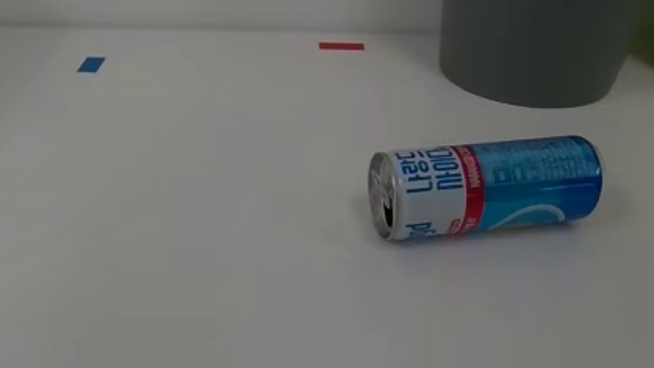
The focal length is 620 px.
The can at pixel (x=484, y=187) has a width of 5.3 centimeters.
